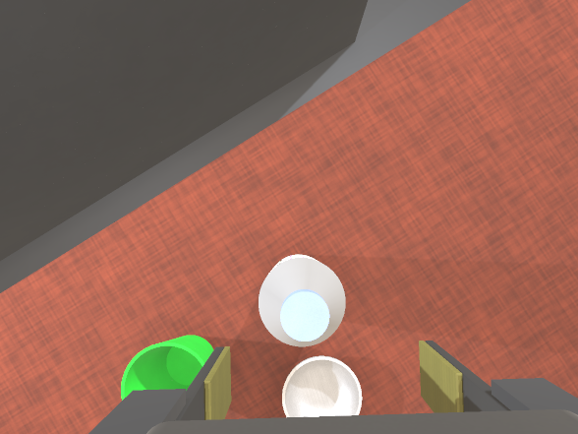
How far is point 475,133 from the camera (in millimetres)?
447

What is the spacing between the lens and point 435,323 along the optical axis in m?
0.431

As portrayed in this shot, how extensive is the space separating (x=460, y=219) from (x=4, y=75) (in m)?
0.699

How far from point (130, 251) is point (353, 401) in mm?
291

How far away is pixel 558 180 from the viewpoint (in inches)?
17.41

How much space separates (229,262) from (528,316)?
0.340 meters

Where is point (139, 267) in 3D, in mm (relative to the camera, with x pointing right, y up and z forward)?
(-166, -56, 437)

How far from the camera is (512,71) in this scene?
0.452m

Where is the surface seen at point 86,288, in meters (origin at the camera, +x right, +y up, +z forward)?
(-0.223, -0.079, 0.436)

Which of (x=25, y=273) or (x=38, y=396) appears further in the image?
(x=25, y=273)

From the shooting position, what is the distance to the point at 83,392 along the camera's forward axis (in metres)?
0.428

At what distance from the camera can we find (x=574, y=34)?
45.5cm

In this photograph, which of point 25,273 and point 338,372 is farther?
point 25,273

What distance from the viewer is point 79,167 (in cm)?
102.0

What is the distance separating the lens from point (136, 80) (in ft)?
2.698

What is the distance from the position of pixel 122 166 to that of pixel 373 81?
923mm
